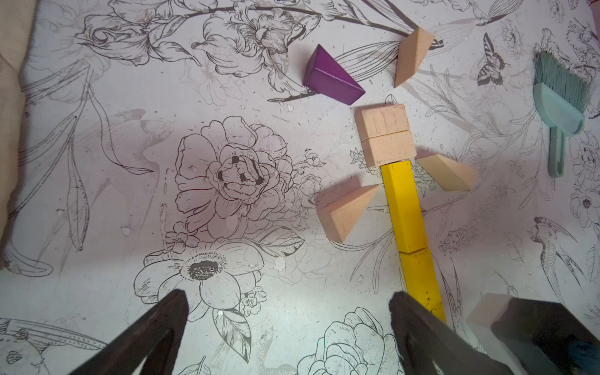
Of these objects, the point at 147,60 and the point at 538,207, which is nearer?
the point at 147,60

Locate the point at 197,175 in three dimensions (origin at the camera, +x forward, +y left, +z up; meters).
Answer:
(0.183, 0.080, 0.007)

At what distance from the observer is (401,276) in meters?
0.233

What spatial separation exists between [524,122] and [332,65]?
1.165 feet

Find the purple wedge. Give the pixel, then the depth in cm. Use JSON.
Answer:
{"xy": [331, 79], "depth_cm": 20.1}

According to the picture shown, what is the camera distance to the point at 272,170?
20.2 cm

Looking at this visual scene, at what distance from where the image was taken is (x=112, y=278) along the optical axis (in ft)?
0.515

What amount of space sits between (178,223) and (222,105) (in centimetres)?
10.6

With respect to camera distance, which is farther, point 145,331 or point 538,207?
point 538,207

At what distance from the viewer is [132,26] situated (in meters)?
0.181

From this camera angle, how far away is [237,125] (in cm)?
19.8

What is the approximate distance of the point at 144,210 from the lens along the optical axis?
16.8cm

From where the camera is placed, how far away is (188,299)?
170mm

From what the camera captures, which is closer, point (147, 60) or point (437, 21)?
point (147, 60)

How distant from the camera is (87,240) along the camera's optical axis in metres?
0.155

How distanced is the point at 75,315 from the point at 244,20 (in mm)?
271

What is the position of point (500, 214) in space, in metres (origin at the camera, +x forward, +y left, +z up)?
(0.290, -0.292, -0.040)

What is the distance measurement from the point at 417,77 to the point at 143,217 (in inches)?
13.36
